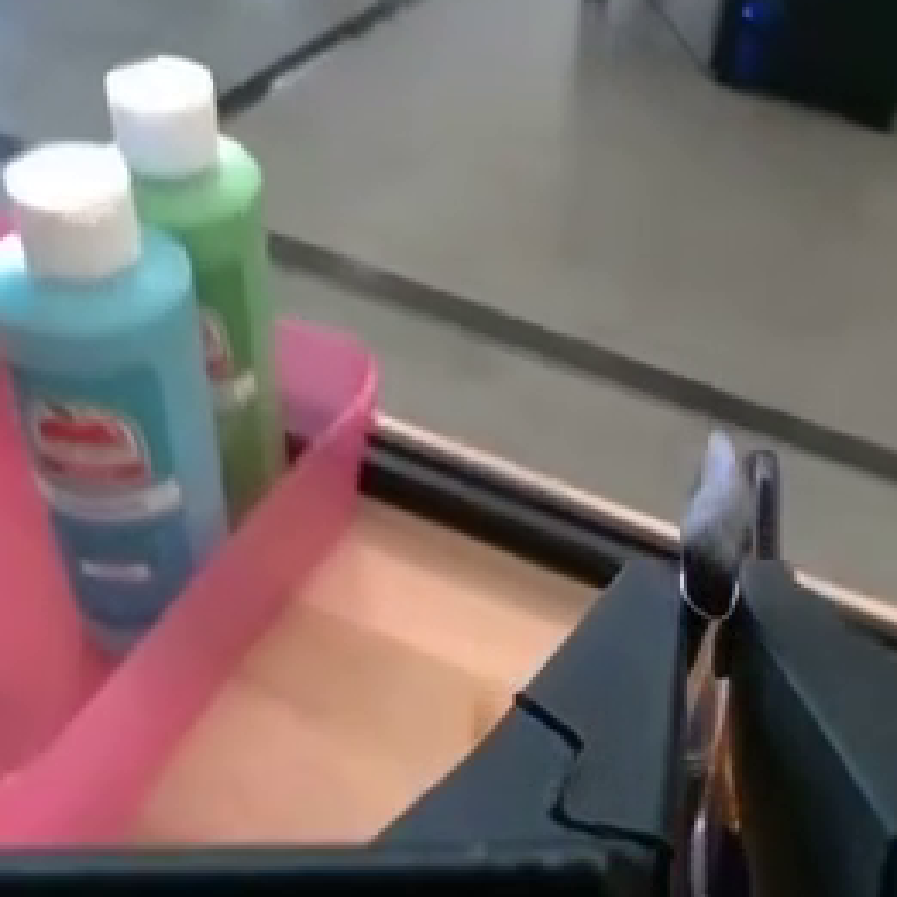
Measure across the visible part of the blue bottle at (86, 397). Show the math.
True span ≈ 4.7 cm
Endpoints: (21, 418), (205, 361)
Span in the image = sqrt((205 - 21)^2 + (418 - 361)^2) = 193 px
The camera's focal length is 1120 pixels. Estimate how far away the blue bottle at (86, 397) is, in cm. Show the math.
Distance = focal length * true span / span in the image = 1120 * 4.7 / 193 = 27.3 cm
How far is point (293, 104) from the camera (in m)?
2.35
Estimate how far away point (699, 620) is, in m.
0.10
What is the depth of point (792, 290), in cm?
210.3
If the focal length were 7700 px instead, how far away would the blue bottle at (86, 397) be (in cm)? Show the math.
Distance = focal length * true span / span in the image = 7700 * 4.7 / 193 = 187.5 cm
